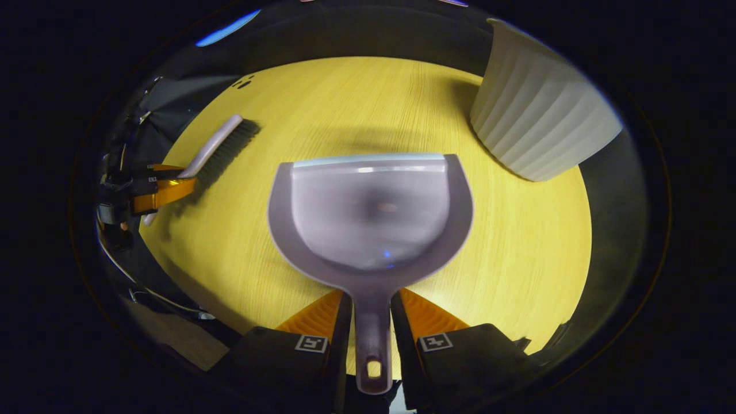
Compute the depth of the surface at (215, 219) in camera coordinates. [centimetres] 19.9 cm
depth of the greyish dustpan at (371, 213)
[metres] 0.174 m
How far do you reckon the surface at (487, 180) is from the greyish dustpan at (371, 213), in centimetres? 15.7 cm
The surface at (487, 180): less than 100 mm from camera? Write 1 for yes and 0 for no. 0
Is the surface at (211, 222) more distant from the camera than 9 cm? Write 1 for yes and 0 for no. 1
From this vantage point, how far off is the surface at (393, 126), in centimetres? 22.7 cm
